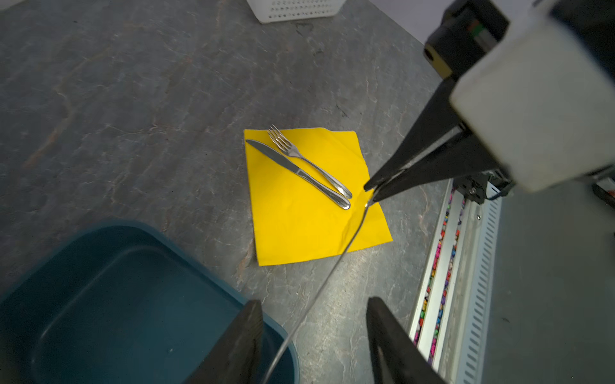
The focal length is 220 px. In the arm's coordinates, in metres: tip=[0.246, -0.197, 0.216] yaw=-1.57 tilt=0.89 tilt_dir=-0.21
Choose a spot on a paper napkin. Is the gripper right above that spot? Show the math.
Paper napkin: at (299, 219)
Where the gripper would land: (267, 295)
Offset right in the image ≈ 0.040 m
Offset up in the image ≈ 0.095 m
Image right, in the arm's axes = (cos(yaw), sin(yaw)) = (cos(-1.57), sin(-1.57)) = (0.001, -1.000)
Image up, in the arm's axes = (-sin(yaw), cos(yaw)) = (1.000, 0.001)
Move = offset right × image right + offset up × image up = 0.040 × (0.001, -1.000) + 0.095 × (1.000, 0.001) = (0.095, -0.040) m
Target = tip + move = (0.246, -0.197) + (0.095, -0.040) = (0.341, -0.237) m
Length of the move = √(0.095² + (-0.040)²) = 0.103 m
Lined up (within 0.02 m)? 0.103 ≥ 0.02, so no
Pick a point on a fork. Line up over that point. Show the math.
Fork: at (299, 156)
Where the gripper would land: (267, 295)
Offset right in the image ≈ 0.037 m
Offset up in the image ≈ 0.192 m
Image right, in the arm's axes = (cos(yaw), sin(yaw)) = (cos(-1.57), sin(-1.57)) = (0.001, -1.000)
Image up, in the arm's axes = (-sin(yaw), cos(yaw)) = (1.000, 0.001)
Move = offset right × image right + offset up × image up = 0.037 × (0.001, -1.000) + 0.192 × (1.000, 0.001) = (0.192, -0.037) m
Target = tip + move = (0.246, -0.197) + (0.192, -0.037) = (0.438, -0.234) m
Length of the move = √(0.192² + (-0.037)²) = 0.196 m
Lined up before moving (within 0.02 m)? 0.196 ≥ 0.02, so no
